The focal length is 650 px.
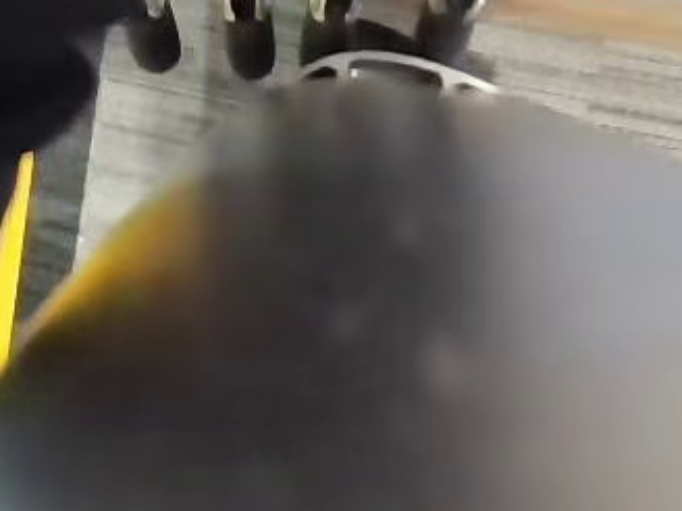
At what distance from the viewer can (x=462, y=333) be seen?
7.9cm

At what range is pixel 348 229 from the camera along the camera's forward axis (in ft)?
0.26

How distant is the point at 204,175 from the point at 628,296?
0.06 metres

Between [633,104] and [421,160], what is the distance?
541 mm

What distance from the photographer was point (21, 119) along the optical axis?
0.06 meters

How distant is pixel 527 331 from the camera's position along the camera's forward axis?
8.1 cm

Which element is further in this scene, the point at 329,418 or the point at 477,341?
the point at 477,341

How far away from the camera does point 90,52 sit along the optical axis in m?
0.06

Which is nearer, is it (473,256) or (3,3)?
(3,3)

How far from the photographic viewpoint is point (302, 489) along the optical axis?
0.05 metres

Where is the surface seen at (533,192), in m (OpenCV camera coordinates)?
(0.026, -0.009, 0.094)

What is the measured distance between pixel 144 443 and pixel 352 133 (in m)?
0.05

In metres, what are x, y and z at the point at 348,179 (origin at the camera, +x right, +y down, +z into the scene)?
(0.001, -0.009, 0.081)

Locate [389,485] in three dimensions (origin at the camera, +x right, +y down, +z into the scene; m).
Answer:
(0.003, 0.017, 0.050)

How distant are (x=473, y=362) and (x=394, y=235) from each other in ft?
0.06

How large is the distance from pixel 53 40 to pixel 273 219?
0.095 feet

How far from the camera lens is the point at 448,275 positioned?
0.276 ft

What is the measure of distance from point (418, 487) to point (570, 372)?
0.04m

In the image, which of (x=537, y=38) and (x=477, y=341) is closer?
(x=477, y=341)

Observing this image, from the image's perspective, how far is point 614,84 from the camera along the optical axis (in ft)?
1.84

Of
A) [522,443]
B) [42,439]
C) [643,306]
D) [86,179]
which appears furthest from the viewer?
[86,179]

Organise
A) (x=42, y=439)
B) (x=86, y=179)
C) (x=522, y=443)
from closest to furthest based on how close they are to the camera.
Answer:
(x=42, y=439)
(x=522, y=443)
(x=86, y=179)

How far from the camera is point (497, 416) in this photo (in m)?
0.07
